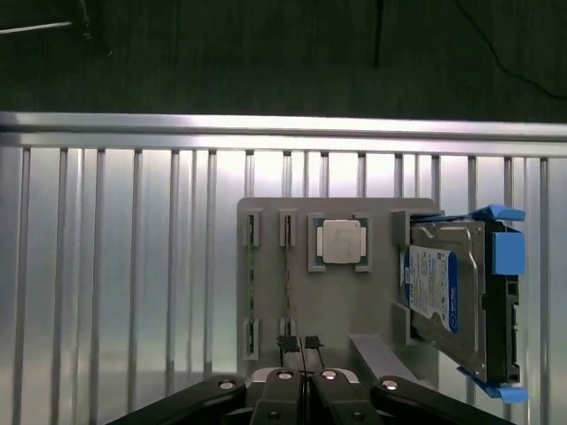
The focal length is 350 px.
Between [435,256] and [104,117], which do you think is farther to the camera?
[104,117]

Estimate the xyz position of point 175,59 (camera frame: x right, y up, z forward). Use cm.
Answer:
(-37.7, 55.3, 122.1)

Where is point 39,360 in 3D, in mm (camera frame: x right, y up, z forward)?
(-255, -152, 362)

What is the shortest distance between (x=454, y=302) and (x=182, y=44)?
1.278 m

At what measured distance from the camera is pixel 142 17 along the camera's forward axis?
1.228 meters

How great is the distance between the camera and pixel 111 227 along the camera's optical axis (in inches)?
14.44

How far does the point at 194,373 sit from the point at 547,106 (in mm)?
1498

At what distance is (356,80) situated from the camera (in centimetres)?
123.6

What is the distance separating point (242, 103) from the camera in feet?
3.996

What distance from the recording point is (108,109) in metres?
1.207

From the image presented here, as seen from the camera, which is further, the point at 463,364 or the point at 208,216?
the point at 208,216

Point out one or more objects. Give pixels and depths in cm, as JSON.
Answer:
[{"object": "square CPU", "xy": [340, 241], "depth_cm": 34.9}, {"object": "grey holder", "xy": [372, 301], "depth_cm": 36.1}, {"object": "silver blue-labelled hard drive", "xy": [443, 297], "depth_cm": 26.4}]

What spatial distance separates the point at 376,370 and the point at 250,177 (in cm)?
22.1

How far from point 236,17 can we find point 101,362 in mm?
1230

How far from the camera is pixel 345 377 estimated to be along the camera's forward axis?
110 mm

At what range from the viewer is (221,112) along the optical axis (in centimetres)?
121.4

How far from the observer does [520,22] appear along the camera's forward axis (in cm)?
127.6
